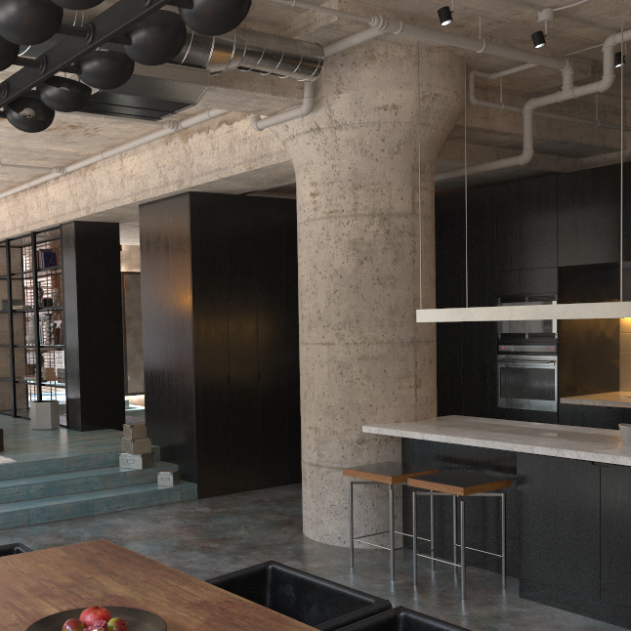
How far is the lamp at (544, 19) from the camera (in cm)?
587.9
